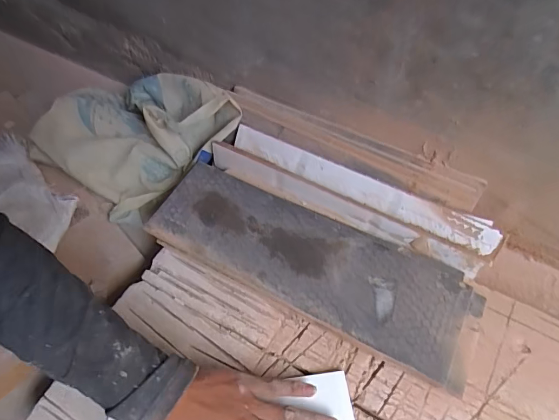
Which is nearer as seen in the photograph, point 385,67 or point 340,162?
point 385,67

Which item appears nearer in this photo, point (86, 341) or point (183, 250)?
point (86, 341)

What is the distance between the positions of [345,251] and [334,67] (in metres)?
0.24

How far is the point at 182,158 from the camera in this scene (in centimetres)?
60.9

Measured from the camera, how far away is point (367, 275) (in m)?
0.48

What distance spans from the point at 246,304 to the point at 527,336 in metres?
0.34

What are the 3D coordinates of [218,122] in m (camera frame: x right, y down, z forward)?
(-0.095, -0.136, 0.618)

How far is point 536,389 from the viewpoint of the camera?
0.44 m

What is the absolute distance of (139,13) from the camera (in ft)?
2.00

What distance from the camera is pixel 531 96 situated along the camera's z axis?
0.42 m

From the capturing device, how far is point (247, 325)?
18.44 inches

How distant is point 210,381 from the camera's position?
0.38 meters

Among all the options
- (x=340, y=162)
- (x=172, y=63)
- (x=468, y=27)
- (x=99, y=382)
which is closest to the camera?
(x=99, y=382)

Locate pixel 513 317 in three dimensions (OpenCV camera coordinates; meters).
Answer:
(0.284, 0.130, 0.480)

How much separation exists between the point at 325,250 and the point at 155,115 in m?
0.32

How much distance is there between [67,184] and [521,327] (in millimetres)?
669

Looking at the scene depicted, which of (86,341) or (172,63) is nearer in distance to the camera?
(86,341)

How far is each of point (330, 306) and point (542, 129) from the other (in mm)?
308

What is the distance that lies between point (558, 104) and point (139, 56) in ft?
2.04

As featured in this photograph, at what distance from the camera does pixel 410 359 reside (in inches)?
16.76

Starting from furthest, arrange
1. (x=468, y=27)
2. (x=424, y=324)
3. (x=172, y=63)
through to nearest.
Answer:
(x=172, y=63), (x=424, y=324), (x=468, y=27)

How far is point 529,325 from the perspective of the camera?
476 mm

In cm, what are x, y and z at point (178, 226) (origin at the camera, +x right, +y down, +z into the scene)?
(-12.9, 2.1, 50.7)
